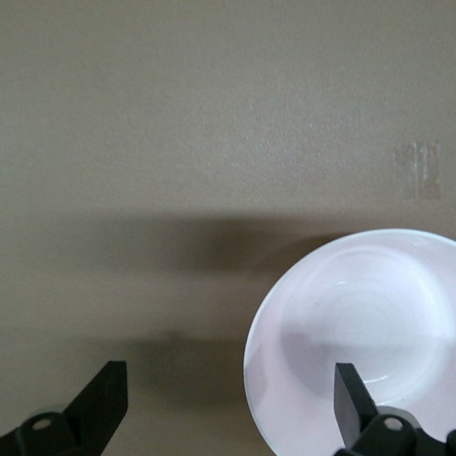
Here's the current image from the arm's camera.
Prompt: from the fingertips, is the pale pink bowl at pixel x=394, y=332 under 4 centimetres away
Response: no

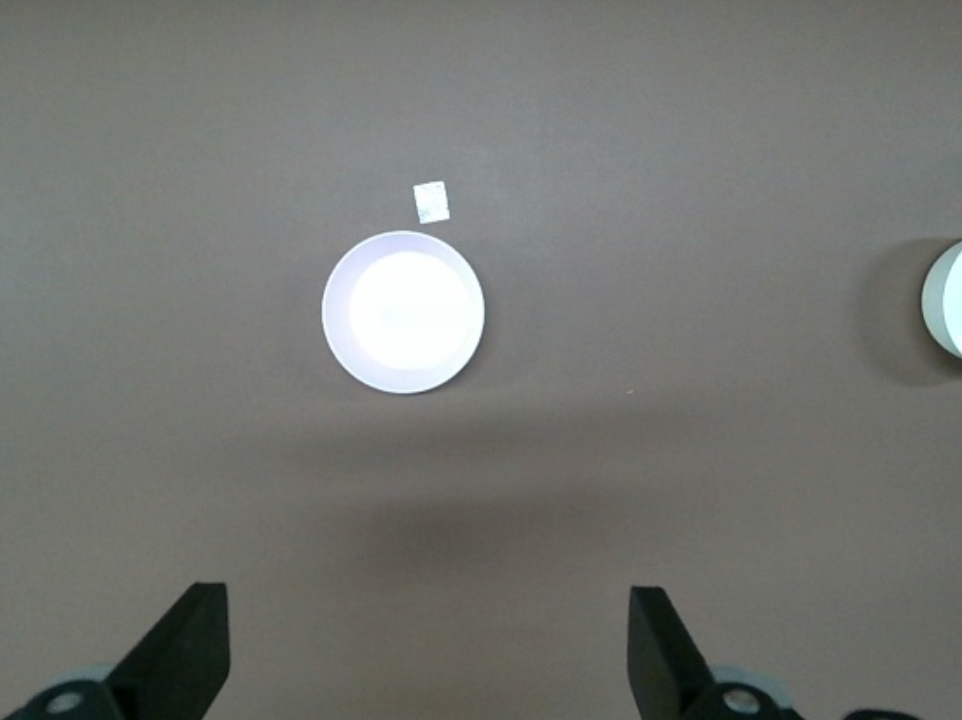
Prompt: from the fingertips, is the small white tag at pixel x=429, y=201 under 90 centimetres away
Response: yes

